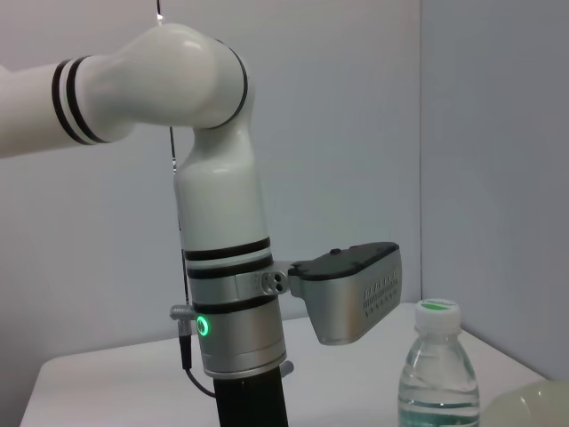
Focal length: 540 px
[INFO] point <468, 68> z distance from camera (millimetres): 745
[INFO] depth of point <36, 409> (millimetres): 630
[INFO] farther from viewpoint point <188, 229> vs point <59, 395>: point <59, 395>
[INFO] d(point <59, 395>, point <36, 409>) (millimetres): 35
